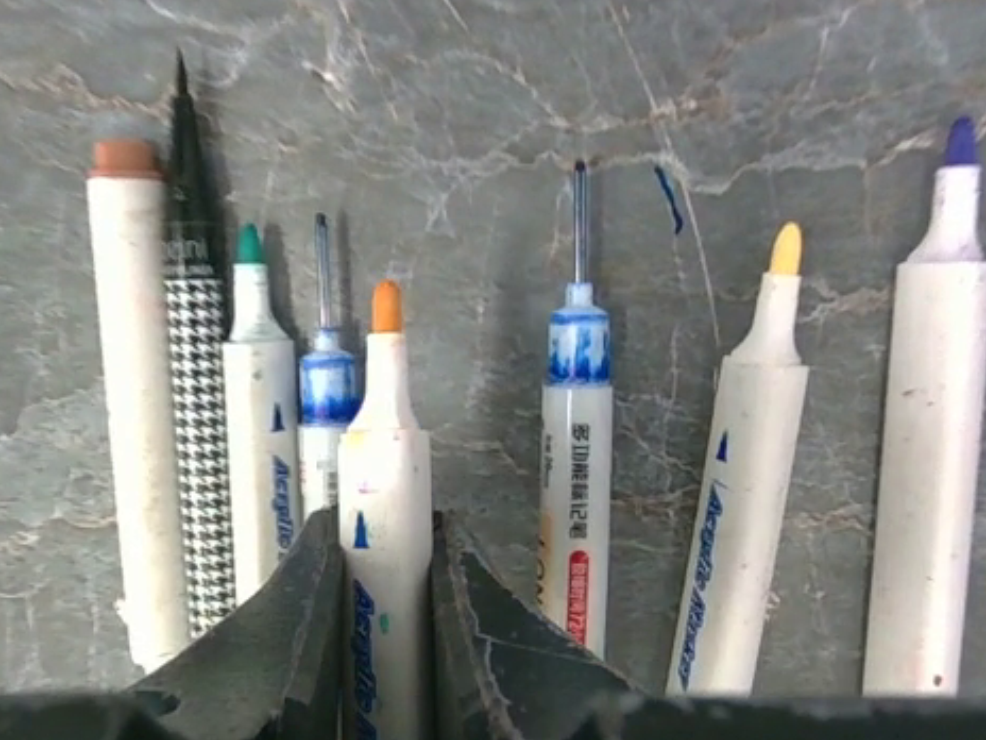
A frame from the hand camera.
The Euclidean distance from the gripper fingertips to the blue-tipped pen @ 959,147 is 10 cm.
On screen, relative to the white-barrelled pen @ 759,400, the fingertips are lower.
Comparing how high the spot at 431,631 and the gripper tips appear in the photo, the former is lower.
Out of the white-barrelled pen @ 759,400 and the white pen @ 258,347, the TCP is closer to the white pen.
